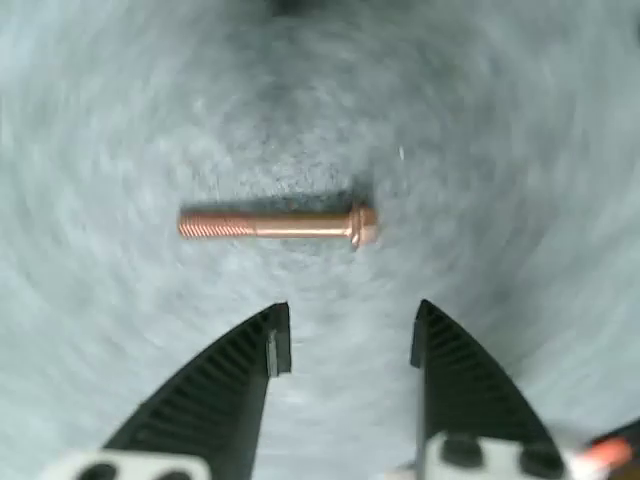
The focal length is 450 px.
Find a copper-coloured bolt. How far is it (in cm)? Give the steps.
Pixel: (356, 225)
Edges: (178, 226), (376, 226)
Apparent size = 376 - 178 = 198 px
Physical size ≈ 7.8 cm
Distance = focal length × physical size / apparent size = 450 × 7.8 / 198 = 17.7 cm
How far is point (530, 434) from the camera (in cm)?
8.0
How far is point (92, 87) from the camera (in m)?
0.153
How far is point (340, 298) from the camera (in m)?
0.199
